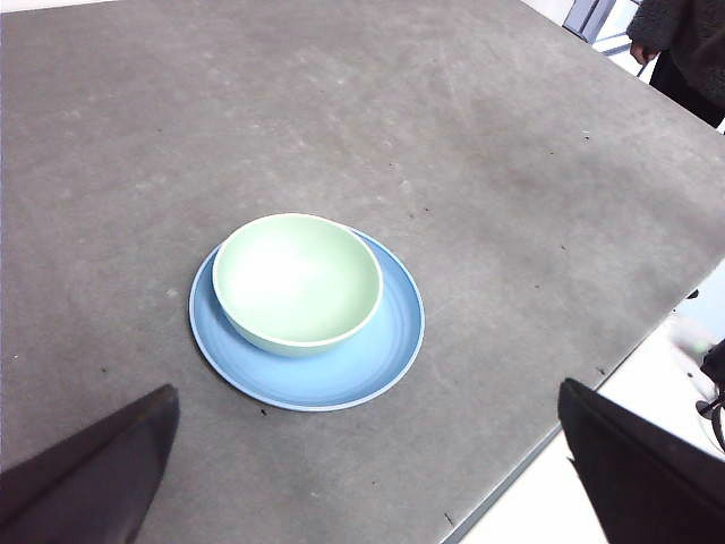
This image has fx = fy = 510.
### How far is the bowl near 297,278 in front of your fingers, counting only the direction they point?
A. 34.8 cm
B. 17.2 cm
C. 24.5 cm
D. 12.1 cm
A

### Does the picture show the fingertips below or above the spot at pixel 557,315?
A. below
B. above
A

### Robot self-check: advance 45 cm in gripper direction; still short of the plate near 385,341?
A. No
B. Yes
A

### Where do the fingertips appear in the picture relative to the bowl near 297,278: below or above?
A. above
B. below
B

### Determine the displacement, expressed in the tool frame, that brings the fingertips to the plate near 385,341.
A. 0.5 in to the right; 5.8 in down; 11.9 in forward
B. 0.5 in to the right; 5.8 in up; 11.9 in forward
A

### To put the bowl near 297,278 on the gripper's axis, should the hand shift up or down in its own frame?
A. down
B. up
A

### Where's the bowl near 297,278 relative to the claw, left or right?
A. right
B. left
B

